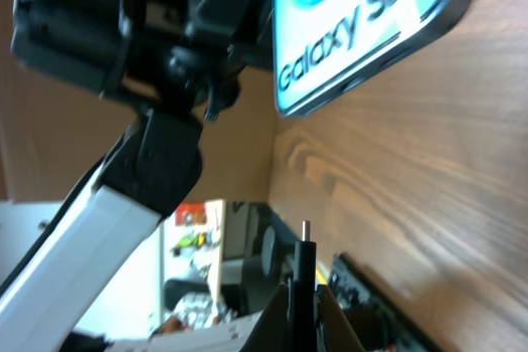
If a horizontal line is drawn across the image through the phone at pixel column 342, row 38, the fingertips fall below it.
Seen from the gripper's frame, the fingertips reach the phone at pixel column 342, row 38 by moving 0 inches to the right, 3 inches up and 1 inch forward.
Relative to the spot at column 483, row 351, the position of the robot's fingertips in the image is higher.
